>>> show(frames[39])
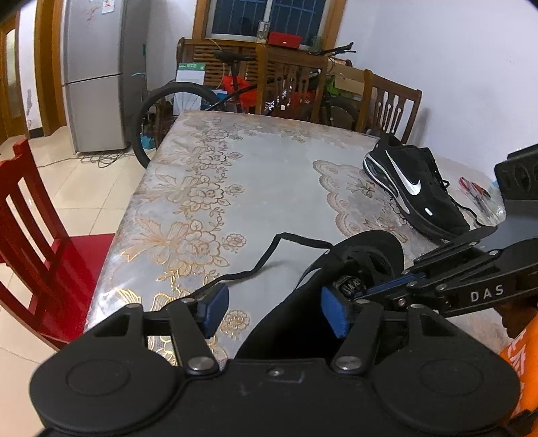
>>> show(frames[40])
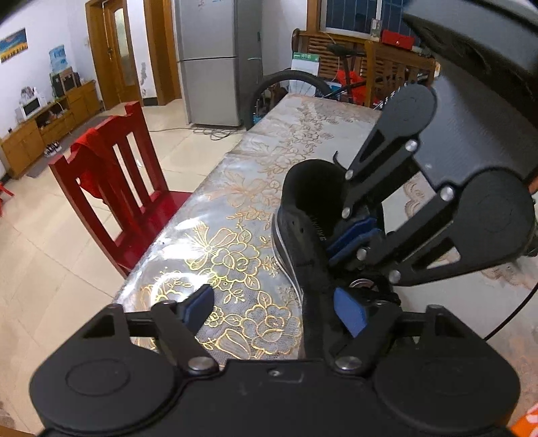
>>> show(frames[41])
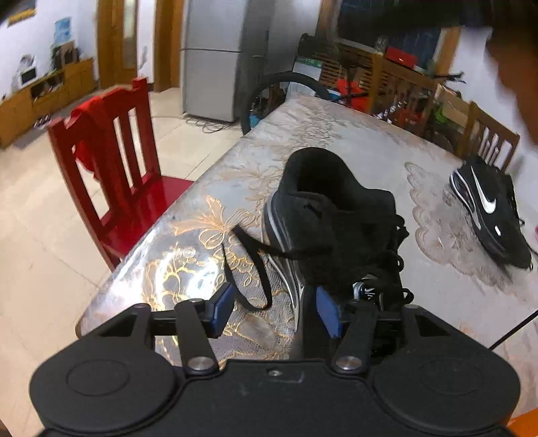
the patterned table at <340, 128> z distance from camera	558 millimetres.
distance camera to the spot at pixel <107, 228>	647 millimetres.
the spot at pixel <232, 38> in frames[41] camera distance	1484 millimetres.
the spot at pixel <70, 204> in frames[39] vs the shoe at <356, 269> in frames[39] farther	The spot at pixel <70, 204> in frames[39].
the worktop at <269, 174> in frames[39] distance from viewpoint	464 millimetres.
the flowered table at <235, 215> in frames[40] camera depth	345 millimetres.
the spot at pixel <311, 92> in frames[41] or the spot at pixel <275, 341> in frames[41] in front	The spot at pixel <275, 341> in frames[41].
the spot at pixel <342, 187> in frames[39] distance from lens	484 millimetres.
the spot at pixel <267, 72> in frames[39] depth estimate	1119 millimetres.
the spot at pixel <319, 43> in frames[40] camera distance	1743 millimetres.
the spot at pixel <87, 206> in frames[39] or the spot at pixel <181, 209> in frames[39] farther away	The spot at pixel <87, 206> in frames[39].
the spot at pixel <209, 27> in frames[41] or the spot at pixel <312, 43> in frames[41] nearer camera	The spot at pixel <209, 27> in frames[41].
